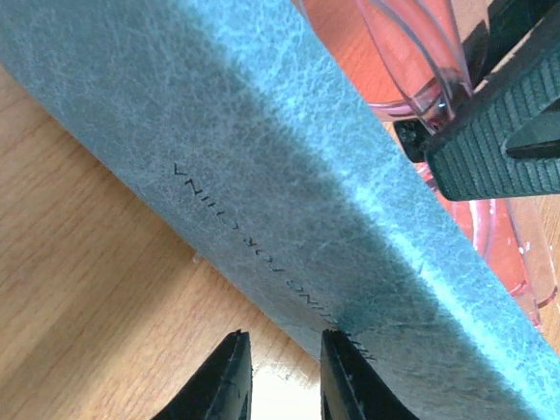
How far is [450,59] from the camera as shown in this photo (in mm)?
85

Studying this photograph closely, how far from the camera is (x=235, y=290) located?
13.1 cm

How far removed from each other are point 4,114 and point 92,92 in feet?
0.161

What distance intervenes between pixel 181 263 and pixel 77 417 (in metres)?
0.051

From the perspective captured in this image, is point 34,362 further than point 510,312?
Yes

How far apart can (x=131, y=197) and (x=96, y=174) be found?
12mm

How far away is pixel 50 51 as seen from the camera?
0.070 m

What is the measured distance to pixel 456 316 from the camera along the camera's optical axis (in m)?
0.068

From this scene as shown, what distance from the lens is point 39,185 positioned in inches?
4.10

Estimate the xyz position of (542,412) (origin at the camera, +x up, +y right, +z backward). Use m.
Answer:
(-0.043, 0.056, -0.079)

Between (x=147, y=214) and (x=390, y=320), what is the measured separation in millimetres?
79

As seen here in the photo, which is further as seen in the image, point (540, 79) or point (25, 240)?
point (25, 240)

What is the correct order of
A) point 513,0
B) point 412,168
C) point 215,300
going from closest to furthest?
point 412,168, point 513,0, point 215,300

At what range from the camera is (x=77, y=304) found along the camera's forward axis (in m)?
0.105

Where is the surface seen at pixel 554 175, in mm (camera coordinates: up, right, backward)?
(7, 59, -80)

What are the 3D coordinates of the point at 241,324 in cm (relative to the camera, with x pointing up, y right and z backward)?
(-4.0, -1.3, -13.1)

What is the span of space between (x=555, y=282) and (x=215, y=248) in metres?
0.256

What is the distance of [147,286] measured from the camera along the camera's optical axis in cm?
11.6

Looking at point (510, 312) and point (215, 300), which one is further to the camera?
point (215, 300)

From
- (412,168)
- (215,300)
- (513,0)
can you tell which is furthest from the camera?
(215,300)

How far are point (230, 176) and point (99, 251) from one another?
0.064 meters

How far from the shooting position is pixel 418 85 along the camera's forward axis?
8.9 centimetres

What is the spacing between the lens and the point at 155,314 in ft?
0.381
